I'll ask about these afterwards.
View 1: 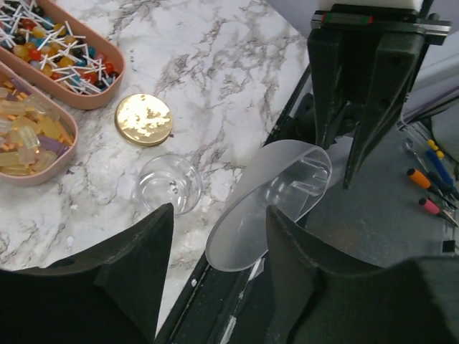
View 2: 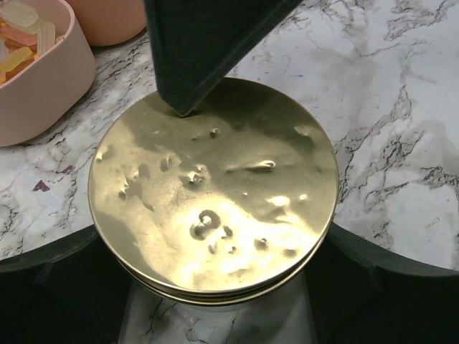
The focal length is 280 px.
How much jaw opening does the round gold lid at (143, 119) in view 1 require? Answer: 8.2 cm
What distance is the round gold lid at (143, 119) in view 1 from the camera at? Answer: 41.8 cm
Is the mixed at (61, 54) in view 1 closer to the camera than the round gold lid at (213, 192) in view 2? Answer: no
